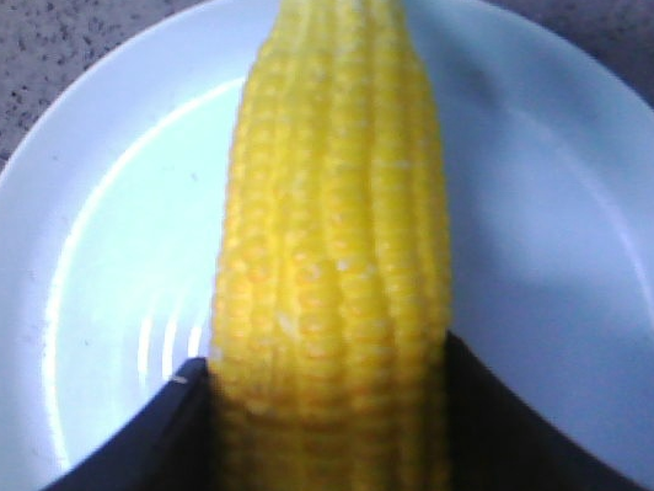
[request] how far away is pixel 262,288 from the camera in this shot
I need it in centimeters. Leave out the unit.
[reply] 10.2
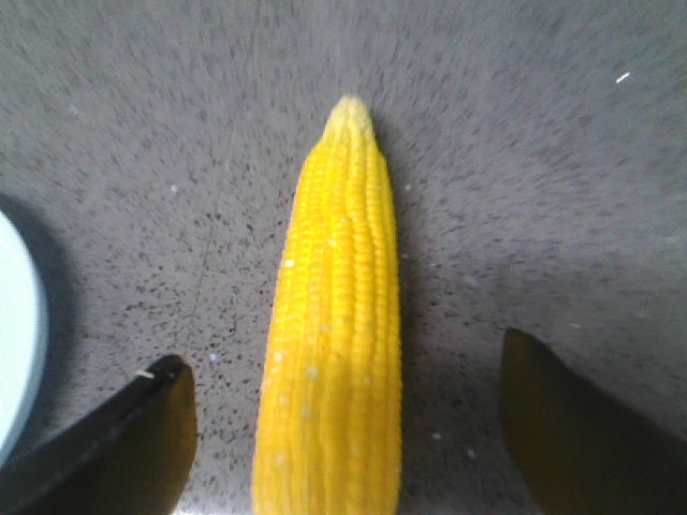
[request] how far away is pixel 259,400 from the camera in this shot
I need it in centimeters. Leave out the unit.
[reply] 22.4
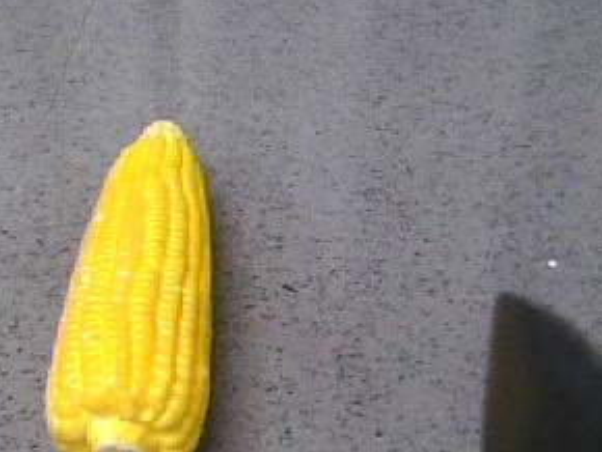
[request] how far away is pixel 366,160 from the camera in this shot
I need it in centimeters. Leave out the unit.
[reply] 47.6
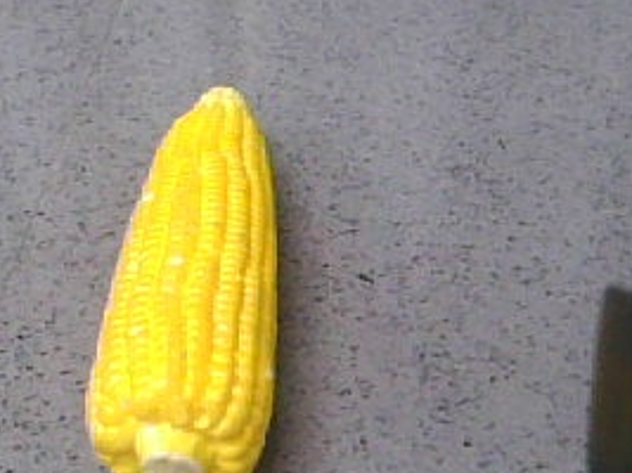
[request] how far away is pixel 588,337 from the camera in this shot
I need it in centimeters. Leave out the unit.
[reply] 38.8
